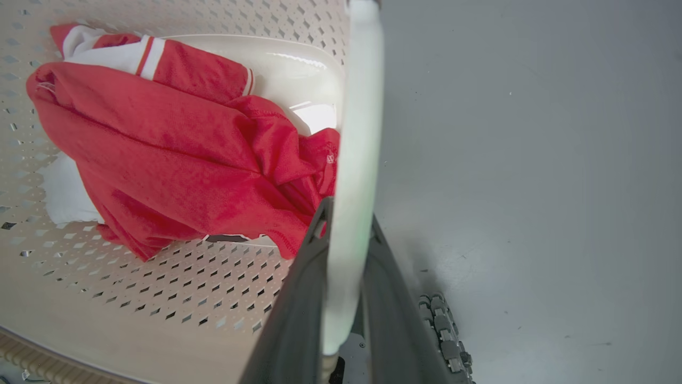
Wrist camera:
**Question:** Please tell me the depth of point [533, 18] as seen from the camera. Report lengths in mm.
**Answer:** The estimated depth of point [533, 18] from the camera is 362 millimeters.

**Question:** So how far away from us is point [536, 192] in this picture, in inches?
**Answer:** The camera sees point [536, 192] at a depth of 15.7 inches.

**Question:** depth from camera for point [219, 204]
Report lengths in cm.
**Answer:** From the viewpoint of this photo, point [219, 204] is 19.5 centimeters away.

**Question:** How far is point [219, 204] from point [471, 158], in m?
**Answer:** Point [219, 204] and point [471, 158] sit about 0.370 meters from each other.

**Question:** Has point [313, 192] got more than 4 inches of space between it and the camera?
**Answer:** yes

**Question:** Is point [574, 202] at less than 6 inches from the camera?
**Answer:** no

